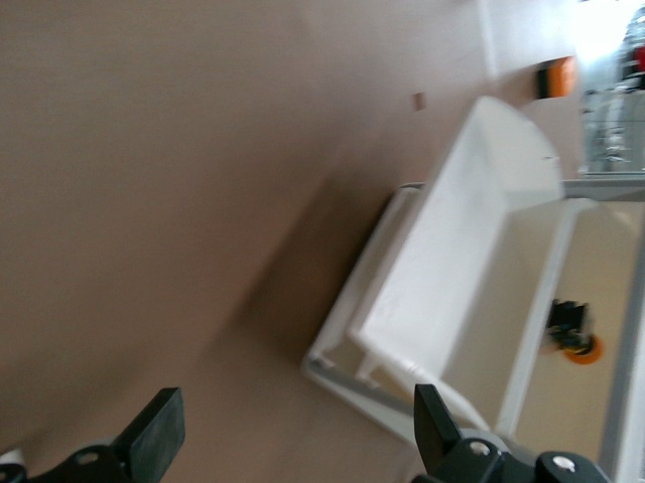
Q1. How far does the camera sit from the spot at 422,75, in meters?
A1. 0.567 meters

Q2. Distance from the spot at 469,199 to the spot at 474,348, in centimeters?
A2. 14.4 centimeters

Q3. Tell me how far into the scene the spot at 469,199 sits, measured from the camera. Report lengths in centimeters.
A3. 38.2 centimeters

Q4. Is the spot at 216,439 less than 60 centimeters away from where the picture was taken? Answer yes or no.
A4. yes

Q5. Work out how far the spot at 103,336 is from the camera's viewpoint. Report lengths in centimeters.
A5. 28.3 centimeters

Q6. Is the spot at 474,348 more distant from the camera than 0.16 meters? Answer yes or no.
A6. yes

